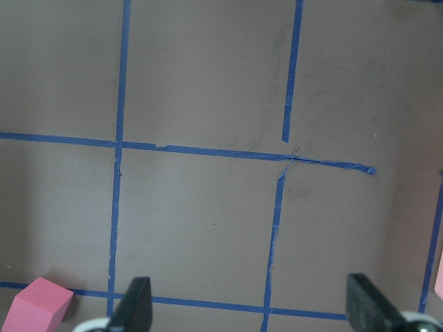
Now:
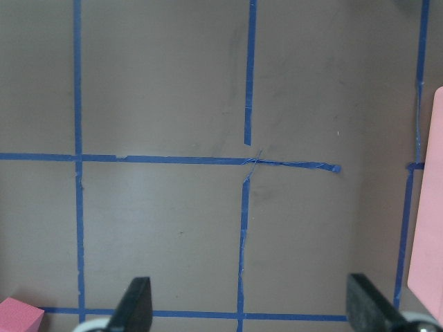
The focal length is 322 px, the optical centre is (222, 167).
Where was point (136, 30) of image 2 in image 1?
[183, 24]
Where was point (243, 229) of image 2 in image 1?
[275, 225]
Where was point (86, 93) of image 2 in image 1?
[131, 81]
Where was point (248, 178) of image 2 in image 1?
[283, 175]
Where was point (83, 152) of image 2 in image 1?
[123, 139]
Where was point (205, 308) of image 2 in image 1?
[232, 300]
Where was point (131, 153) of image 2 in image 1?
[170, 143]
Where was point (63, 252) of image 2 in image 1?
[96, 236]
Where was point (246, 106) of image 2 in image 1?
[286, 103]
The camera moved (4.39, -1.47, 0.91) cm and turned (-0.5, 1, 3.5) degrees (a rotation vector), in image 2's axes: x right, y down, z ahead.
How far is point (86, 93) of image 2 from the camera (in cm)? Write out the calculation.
Match in image 1: (131, 81)
Lens distortion: small
With the camera's turn undone = (131, 81) rotated by (0.5, -1, -3.5) degrees = (119, 83)
Shift in x = 119 − 86 = 33 px
Pixels from centre = 119 − 222 = -103 px
Depth = (focal length × move right − pixels from centre × move ahead) ÷ shift = (322 × 4.39 − (-103) × 0.91) ÷ 33 = (1413.58 − (-93.73)) ÷ 33 = 1507.31 ÷ 33 = 45.7 cm
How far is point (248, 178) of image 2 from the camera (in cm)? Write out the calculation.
Match in image 1: (283, 175)
Lens distortion: small
With the camera's turn undone = (283, 175) rotated by (0.5, -1, -3.5) degrees = (277, 169)
Shift in x = 277 − 248 = 29 px
Pixels from centre = 277 − 222 = 55 px
Depth = (focal length × move right − pixels from centre × move ahead) ÷ shift = (322 × 4.39 − 55 × 0.91) ÷ 29 = (1413.58 − 50.05) ÷ 29 = 1363.53 ÷ 29 = 47.0 cm
